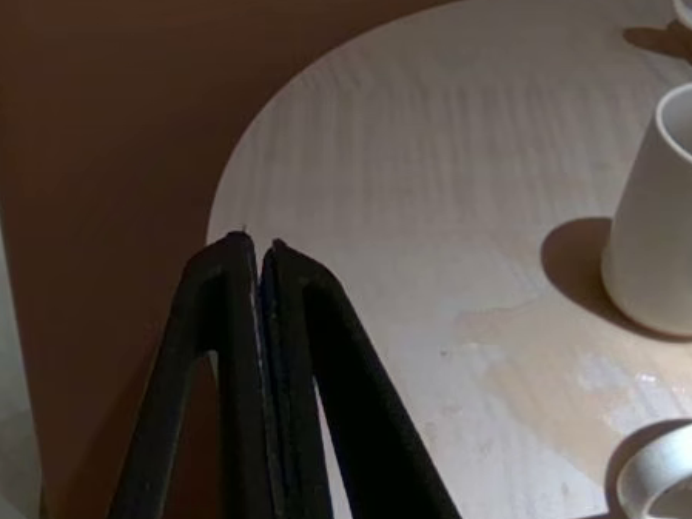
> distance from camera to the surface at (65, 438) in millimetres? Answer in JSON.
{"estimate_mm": 1010}
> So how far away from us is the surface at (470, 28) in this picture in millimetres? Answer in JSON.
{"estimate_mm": 717}
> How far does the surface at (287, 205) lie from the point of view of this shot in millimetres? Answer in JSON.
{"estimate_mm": 536}
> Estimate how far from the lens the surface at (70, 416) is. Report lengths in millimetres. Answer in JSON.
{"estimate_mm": 984}
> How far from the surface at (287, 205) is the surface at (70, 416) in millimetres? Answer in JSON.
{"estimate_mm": 545}
